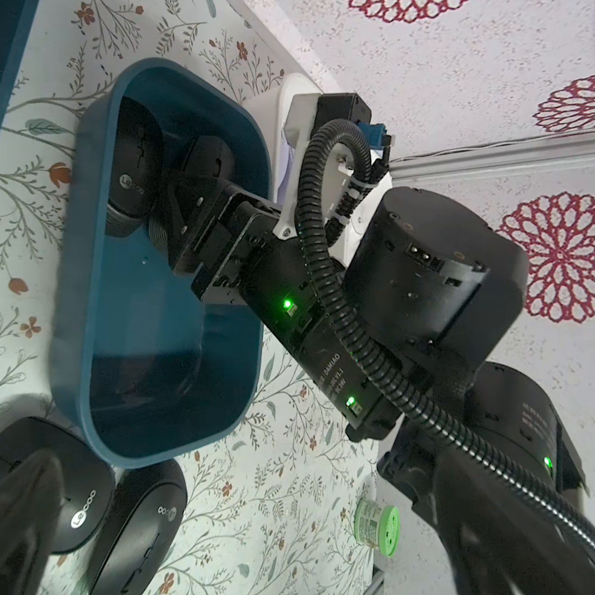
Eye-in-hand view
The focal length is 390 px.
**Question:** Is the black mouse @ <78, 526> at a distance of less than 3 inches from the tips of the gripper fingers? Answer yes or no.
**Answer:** yes

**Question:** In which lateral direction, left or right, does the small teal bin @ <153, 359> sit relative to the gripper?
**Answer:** left

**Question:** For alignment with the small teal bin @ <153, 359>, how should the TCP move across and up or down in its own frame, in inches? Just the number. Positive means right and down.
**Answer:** (-3.2, 5.3)

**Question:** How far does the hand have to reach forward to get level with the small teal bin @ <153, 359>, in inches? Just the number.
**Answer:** 7.4

